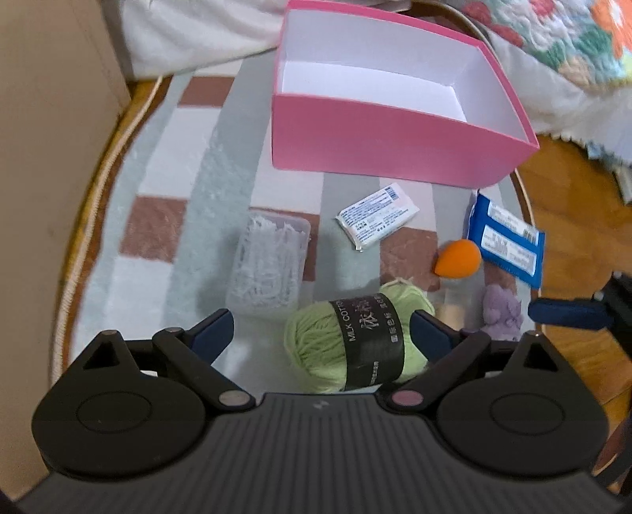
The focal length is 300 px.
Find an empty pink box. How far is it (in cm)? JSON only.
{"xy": [395, 130], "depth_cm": 23.8}
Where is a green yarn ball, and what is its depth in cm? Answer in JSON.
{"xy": [356, 340], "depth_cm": 17.9}
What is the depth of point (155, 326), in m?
0.225
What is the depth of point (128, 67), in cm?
29.6
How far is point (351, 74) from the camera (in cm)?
36.5
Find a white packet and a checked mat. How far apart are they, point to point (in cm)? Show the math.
White packet: at (377, 217), depth: about 27.1 cm
Checked mat: at (177, 190), depth: about 27.4 cm
Offset in the image plane: about 20.1 cm
Depth offset = 27.4 - 27.1 = 0.3 cm
Straight-line distance = sqrt(offset in the image plane^2 + depth offset^2) = sqrt(20.1^2 + 0.3^2) = 20.1 cm
